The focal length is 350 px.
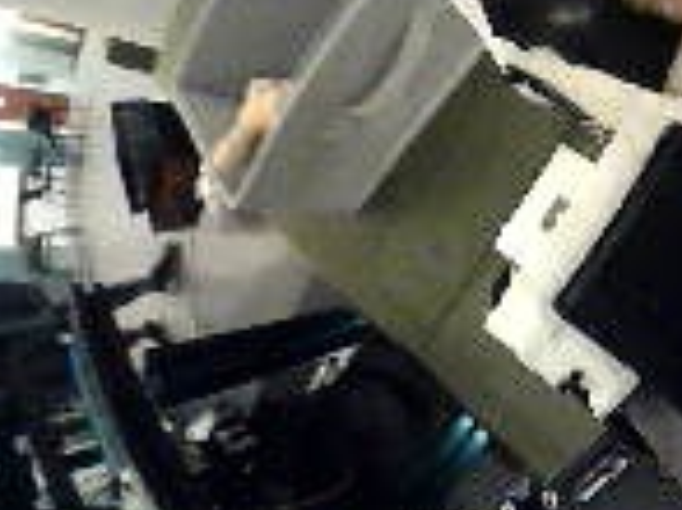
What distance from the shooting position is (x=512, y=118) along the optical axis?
297 mm

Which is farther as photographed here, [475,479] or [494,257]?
[475,479]

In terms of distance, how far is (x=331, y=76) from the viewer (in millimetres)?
249

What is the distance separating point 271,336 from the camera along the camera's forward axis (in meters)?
0.429

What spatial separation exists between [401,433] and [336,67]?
54.3 centimetres

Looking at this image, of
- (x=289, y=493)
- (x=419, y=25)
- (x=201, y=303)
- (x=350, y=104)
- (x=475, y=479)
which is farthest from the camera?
(x=201, y=303)

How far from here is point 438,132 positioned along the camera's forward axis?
1.150ft

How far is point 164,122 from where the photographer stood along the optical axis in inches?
49.30

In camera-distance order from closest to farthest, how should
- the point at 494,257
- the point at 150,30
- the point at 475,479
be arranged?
the point at 494,257
the point at 475,479
the point at 150,30

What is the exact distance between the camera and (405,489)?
0.318 m

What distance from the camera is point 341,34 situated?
222 millimetres

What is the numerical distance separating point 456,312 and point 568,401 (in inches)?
5.76

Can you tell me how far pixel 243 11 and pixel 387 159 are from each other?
0.864ft

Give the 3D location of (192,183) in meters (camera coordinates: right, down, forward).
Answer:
(-0.571, -0.263, 1.306)

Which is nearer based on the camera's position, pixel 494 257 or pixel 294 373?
pixel 494 257

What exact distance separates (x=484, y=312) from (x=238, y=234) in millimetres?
1331

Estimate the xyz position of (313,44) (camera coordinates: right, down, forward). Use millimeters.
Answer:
(-51, -296, 455)

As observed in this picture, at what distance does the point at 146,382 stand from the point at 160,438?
0.059 metres

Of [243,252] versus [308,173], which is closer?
[308,173]

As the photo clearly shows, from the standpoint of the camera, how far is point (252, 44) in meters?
0.420

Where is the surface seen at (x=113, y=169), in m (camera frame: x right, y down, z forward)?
(-2.387, -0.831, 3.338)

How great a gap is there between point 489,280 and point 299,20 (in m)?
0.413

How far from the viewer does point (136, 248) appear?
269.3 cm
